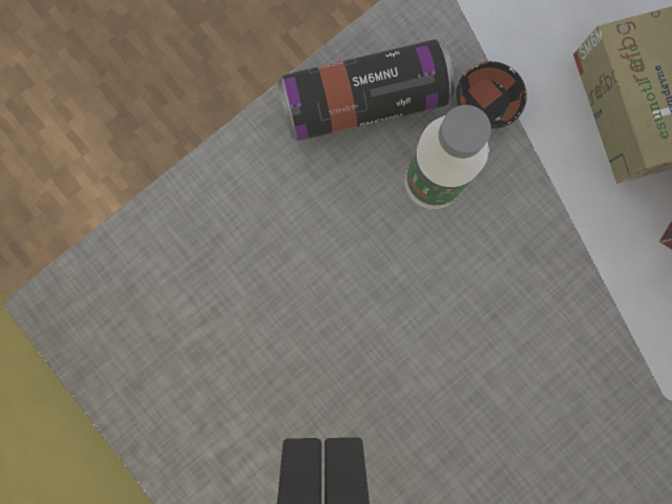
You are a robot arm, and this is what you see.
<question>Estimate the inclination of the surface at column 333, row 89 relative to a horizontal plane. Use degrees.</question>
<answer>about 8 degrees</answer>
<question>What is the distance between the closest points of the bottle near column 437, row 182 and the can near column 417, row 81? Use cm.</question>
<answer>about 3cm</answer>
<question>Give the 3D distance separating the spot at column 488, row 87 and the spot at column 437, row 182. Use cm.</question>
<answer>about 14cm</answer>
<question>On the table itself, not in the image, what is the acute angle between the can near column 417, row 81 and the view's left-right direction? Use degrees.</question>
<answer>about 14 degrees</answer>
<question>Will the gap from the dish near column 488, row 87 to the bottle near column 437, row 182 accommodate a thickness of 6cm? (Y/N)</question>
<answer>N</answer>
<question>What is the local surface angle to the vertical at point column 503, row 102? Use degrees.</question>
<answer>about 88 degrees</answer>
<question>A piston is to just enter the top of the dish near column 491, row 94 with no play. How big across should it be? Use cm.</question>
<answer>about 5cm</answer>
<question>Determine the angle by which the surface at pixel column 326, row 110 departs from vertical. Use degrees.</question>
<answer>about 51 degrees</answer>
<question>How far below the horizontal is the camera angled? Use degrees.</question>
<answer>about 83 degrees</answer>
